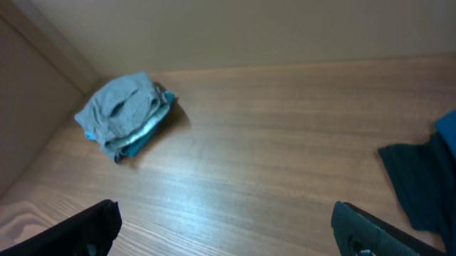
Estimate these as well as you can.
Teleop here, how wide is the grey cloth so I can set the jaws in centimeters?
approx. 20.9 cm
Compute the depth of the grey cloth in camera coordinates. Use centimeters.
approx. 66.2 cm
